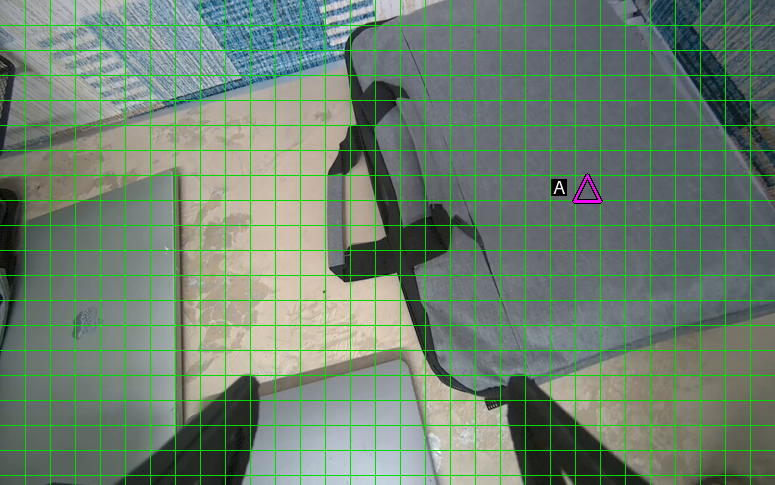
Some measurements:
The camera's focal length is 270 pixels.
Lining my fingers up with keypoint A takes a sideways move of 18.6 cm to the right.
